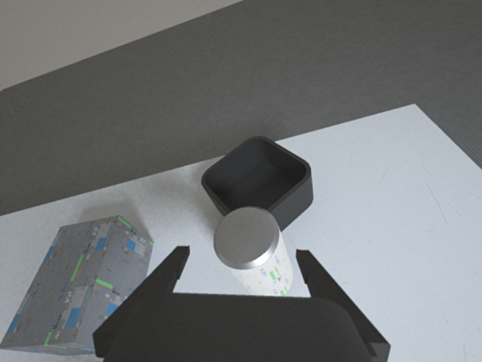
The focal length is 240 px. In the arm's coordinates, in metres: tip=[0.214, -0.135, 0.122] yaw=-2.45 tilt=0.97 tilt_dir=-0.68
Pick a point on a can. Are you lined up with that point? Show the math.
Can: pixel (254, 251)
Where the gripper would land if lowered straight down: (283, 312)
Error right in the image ≈ -0.007 m
Error up in the image ≈ 0.026 m
Image right, in the arm's axes = (cos(yaw), sin(yaw)) = (cos(-2.45), sin(-2.45)) = (-0.770, -0.638)
Image up, in the arm's axes = (-sin(yaw), cos(yaw)) = (0.638, -0.770)
Move = error right × image right + error up × image up = -0.007 × (-0.770, -0.638) + 0.026 × (0.638, -0.770) = (0.022, -0.016) m
Target = tip + move = (0.214, -0.135) + (0.022, -0.016) = (0.236, -0.151) m
Distance to move = √(0.022² + (-0.016)²) = 0.027 m
Lined up (within 0.02 m)? 0.027 ≥ 0.02, so no
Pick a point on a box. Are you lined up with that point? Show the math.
Box: pixel (79, 287)
Where the gripper would land if lowered straight down: (283, 312)
Error right in the image ≈ -0.224 m
Error up in the image ≈ 0.014 m
Image right, in the arm's axes = (cos(yaw), sin(yaw)) = (cos(-2.45), sin(-2.45)) = (-0.770, -0.638)
Image up, in the arm's axes = (-sin(yaw), cos(yaw)) = (0.638, -0.770)
Move = error right × image right + error up × image up = -0.224 × (-0.770, -0.638) + 0.014 × (0.638, -0.770) = (0.181, 0.132) m
Target = tip + move = (0.214, -0.135) + (0.181, 0.132) = (0.395, -0.003) m
Distance to move = √(0.181² + 0.132²) = 0.224 m
Lined up (within 0.02 m)? 0.224 ≥ 0.02, so no
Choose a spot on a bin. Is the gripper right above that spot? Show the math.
Bin: pixel (261, 180)
Where the gripper would land if lowered straight down: (283, 312)
Error right in the image ≈ -0.022 m
Error up in the image ≈ 0.205 m
Image right, in the arm's axes = (cos(yaw), sin(yaw)) = (cos(-2.45), sin(-2.45)) = (-0.770, -0.638)
Image up, in the arm's axes = (-sin(yaw), cos(yaw)) = (0.638, -0.770)
Move = error right × image right + error up × image up = -0.022 × (-0.770, -0.638) + 0.205 × (0.638, -0.770) = (0.148, -0.144) m
Target = tip + move = (0.214, -0.135) + (0.148, -0.144) = (0.362, -0.279) m
Distance to move = √(0.148² + (-0.144)²) = 0.206 m
Lined up (within 0.02 m)? 0.206 ≥ 0.02, so no
